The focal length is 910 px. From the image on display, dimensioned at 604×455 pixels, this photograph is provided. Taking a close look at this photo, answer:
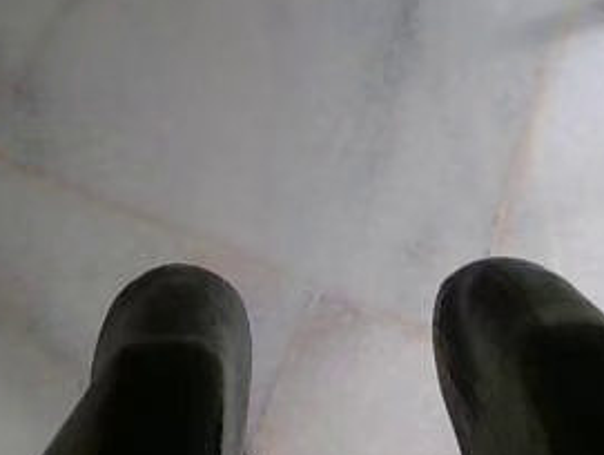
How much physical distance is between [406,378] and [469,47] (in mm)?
241

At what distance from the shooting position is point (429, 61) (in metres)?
0.67

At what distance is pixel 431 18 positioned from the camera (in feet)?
2.19

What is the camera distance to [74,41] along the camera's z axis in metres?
0.67

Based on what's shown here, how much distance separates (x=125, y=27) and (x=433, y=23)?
0.22m

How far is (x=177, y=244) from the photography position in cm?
65.3

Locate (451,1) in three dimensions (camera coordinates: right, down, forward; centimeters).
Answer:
(10.7, -16.0, 66.9)

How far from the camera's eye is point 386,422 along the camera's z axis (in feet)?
2.09

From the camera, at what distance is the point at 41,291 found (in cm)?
65.0

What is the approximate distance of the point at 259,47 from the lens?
668 millimetres

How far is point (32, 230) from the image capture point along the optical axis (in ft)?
2.15

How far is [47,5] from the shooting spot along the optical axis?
67.2 cm

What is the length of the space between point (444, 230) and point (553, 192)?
0.273 feet

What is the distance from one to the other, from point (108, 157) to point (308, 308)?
7.10 inches

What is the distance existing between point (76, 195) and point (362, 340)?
23.0 cm

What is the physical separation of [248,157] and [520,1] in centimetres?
22.5

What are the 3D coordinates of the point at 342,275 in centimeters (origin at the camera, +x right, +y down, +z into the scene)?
(2.9, 3.5, 64.9)

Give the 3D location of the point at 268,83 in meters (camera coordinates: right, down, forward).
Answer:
(-0.024, -0.101, 0.665)
